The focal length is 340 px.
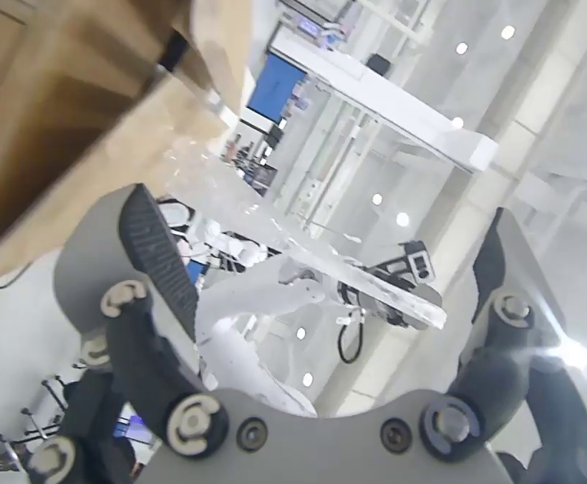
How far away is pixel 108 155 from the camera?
15.1 cm

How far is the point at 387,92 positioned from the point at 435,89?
0.982m

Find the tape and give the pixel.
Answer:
(374, 284)

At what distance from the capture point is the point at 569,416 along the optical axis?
6.9cm

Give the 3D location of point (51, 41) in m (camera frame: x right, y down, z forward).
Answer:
(-0.086, -0.070, 0.115)

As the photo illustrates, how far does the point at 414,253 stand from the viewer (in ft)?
1.800

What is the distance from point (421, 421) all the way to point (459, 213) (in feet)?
18.510

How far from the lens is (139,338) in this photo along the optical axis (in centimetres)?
8.0

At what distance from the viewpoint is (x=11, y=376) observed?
2711 millimetres

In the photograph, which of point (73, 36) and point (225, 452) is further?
point (73, 36)

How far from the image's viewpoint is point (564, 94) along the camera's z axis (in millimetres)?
4264

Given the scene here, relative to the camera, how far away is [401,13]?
479.2cm

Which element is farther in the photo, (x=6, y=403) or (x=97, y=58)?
(x=6, y=403)

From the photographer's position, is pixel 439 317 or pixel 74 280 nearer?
pixel 74 280

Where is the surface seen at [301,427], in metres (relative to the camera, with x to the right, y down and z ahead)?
(0.001, 0.033, 0.066)

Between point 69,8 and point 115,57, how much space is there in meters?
0.053

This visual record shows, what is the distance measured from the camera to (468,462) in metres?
0.059

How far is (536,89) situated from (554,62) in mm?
419
